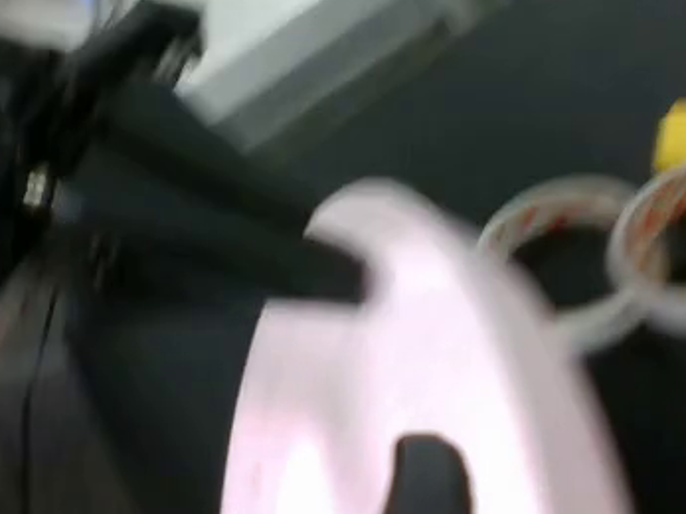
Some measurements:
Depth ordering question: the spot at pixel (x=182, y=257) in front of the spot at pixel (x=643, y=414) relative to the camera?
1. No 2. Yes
2. Yes
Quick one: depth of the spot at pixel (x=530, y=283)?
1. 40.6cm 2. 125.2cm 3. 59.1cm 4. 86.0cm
3. 59.1cm
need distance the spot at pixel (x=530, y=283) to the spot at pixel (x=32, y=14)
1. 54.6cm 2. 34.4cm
1. 54.6cm
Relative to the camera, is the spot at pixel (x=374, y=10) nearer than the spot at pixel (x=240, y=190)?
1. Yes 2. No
2. No
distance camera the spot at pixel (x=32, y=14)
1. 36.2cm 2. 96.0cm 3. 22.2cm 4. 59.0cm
2. 96.0cm
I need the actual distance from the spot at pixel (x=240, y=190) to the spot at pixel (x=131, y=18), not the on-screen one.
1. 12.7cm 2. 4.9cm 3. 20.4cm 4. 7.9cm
4. 7.9cm
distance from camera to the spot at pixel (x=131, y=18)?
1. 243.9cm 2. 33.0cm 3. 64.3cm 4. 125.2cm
2. 33.0cm
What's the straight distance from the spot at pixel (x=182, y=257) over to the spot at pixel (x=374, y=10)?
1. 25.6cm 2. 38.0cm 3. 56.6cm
3. 56.6cm
